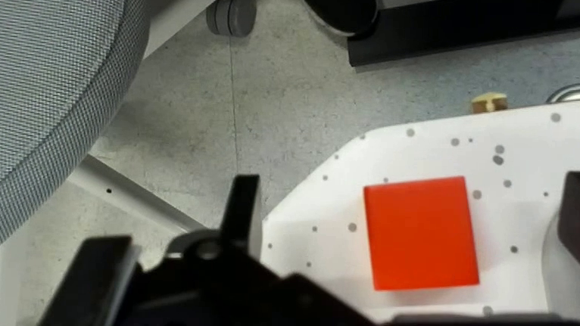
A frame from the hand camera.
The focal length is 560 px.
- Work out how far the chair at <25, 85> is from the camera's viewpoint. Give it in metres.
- 0.357 metres
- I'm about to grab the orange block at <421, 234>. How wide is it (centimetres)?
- 3.0 centimetres
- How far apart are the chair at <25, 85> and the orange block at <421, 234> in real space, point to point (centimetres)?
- 29.9 centimetres
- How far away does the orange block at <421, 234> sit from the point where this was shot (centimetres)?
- 16.1 centimetres
